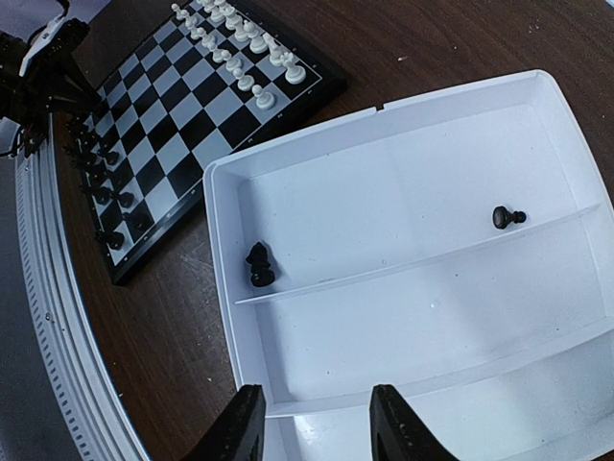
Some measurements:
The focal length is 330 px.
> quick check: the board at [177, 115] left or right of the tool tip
left
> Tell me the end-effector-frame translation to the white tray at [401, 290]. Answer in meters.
right 0.06 metres, down 0.04 metres, forward 0.12 metres
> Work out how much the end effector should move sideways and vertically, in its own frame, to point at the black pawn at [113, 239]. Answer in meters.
left 0.19 metres, down 0.03 metres
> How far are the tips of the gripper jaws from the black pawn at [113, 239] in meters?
0.27 metres
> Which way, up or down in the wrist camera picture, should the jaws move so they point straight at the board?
up
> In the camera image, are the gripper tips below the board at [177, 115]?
yes
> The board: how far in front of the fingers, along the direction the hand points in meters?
0.25 metres
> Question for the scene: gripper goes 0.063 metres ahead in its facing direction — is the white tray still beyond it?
yes
